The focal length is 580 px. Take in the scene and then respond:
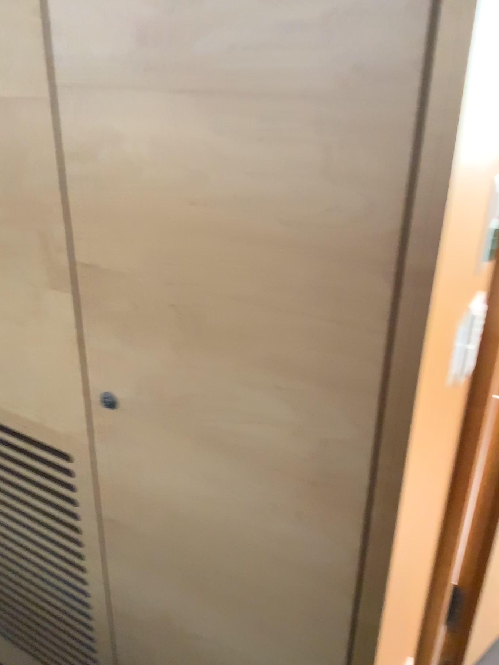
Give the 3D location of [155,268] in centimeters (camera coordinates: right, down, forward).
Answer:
(-14, -9, 85)

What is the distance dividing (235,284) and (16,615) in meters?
1.25

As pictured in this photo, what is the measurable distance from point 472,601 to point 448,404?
855 millimetres

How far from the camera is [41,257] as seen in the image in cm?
98

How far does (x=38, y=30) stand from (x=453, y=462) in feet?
3.66

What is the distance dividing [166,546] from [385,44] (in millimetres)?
900

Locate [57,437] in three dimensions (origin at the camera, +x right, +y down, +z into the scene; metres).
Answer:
(-0.38, 0.21, 1.15)

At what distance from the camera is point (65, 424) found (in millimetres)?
1114

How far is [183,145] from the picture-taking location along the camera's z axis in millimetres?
753

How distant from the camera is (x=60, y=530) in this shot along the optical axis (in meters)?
1.27

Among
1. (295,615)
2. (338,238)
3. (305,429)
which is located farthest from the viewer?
(295,615)

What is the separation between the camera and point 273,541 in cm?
93

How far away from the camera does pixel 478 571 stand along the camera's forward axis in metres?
1.55

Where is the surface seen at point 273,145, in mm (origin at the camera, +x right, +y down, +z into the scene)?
(29, -224, 690)

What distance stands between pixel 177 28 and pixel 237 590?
882 millimetres

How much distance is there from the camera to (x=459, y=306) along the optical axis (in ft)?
2.99

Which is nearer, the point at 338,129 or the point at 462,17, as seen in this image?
the point at 462,17

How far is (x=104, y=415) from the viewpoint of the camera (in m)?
1.04

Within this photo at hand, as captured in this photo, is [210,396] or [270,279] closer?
[270,279]

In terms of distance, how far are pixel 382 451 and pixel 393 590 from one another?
435mm

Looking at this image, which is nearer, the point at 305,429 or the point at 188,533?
the point at 305,429

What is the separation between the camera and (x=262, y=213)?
2.40 ft

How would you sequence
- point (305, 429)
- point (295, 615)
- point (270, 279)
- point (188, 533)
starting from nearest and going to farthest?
1. point (270, 279)
2. point (305, 429)
3. point (295, 615)
4. point (188, 533)
